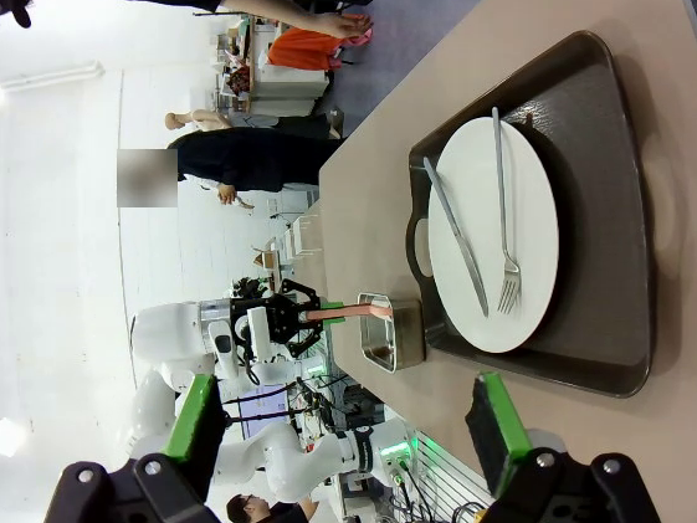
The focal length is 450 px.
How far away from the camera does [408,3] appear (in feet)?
8.028

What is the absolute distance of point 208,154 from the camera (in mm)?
2420

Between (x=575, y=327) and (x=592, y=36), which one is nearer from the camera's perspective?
(x=592, y=36)

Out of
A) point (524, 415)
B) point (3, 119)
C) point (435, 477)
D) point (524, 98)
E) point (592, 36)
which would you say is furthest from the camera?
point (3, 119)

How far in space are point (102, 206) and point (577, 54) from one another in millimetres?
4176

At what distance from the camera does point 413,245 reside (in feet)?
2.219

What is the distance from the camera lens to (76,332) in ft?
11.823

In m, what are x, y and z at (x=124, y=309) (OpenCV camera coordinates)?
(-2.040, 0.437, 3.753)

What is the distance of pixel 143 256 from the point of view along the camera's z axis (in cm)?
381.0

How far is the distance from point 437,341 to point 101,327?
390.6 cm

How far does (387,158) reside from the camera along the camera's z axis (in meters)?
0.813

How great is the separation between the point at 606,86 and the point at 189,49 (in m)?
4.380

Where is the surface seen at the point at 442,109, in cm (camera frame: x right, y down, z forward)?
(13.1, -21.2, 59.5)

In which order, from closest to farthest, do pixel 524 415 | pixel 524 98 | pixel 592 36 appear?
1. pixel 592 36
2. pixel 524 98
3. pixel 524 415

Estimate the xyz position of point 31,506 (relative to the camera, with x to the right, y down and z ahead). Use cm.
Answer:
(-330.5, 252.4, 333.9)

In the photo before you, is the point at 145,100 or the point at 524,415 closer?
the point at 524,415

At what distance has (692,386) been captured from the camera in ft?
0.825

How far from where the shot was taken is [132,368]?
3763mm

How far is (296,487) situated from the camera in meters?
1.061

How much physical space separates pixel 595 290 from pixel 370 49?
3.190m

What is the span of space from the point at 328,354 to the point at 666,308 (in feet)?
6.645

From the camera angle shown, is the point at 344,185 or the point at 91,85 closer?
the point at 344,185

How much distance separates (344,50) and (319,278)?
2.405m
